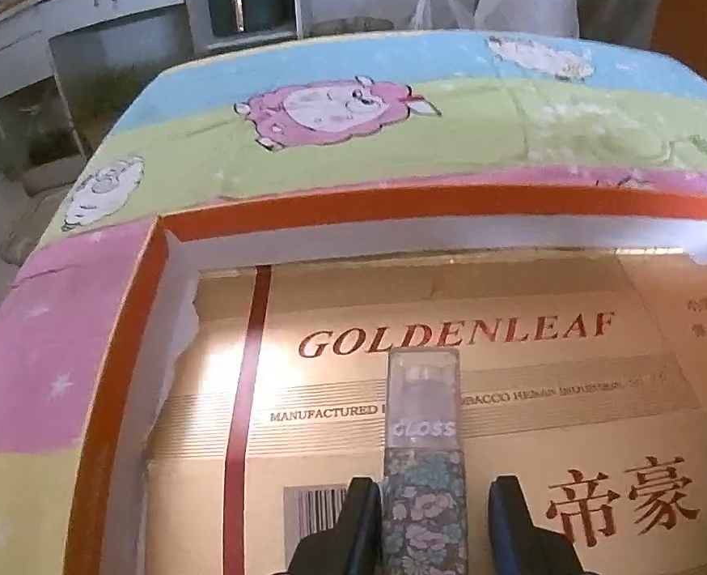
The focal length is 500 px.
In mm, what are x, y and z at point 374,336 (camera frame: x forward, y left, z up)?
(169, -7, -17)

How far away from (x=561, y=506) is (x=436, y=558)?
45 millimetres

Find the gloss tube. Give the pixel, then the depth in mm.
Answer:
(428, 511), 103 mm

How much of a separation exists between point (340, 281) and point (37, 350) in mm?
137

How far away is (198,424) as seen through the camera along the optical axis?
5.87 inches

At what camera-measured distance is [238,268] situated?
0.199m

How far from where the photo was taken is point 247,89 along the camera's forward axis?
1.162ft

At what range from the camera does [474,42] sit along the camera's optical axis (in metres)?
0.401

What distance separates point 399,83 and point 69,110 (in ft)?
5.229

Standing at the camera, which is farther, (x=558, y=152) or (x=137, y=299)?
(x=558, y=152)

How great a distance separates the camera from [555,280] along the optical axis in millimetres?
180

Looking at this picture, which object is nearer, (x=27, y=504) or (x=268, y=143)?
(x=27, y=504)

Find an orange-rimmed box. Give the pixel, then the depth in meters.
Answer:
[116,414], 0.134 meters

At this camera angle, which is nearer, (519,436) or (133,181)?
(519,436)

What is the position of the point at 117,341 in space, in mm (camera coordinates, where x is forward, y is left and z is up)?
(144, 75, -14)

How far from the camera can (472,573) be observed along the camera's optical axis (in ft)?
0.358

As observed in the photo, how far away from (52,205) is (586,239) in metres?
1.182

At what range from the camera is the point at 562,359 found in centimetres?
15.3

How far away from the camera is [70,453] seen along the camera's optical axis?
149mm
